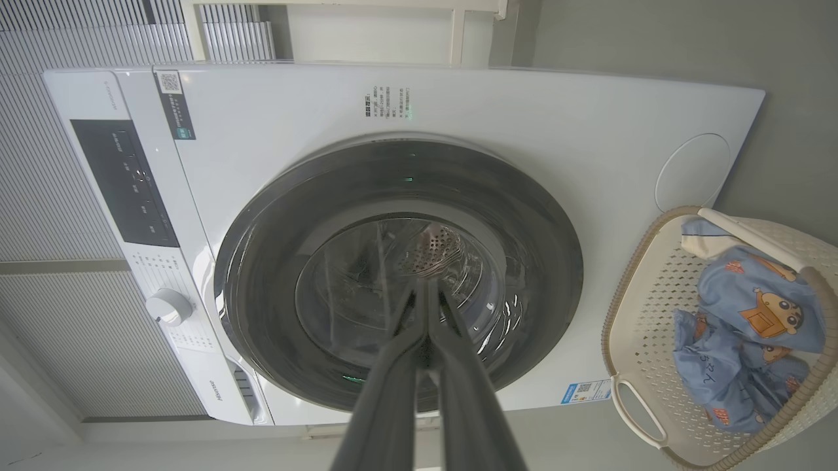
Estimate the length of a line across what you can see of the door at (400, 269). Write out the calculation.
Actual size ≈ 42.4 cm
Edges: (224, 295), (579, 244)
Apparent size = √((579 − 224)² + (295 − 244)²) = 359 px
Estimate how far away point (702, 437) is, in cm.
38.9
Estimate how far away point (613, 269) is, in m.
0.473
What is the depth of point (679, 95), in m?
0.354
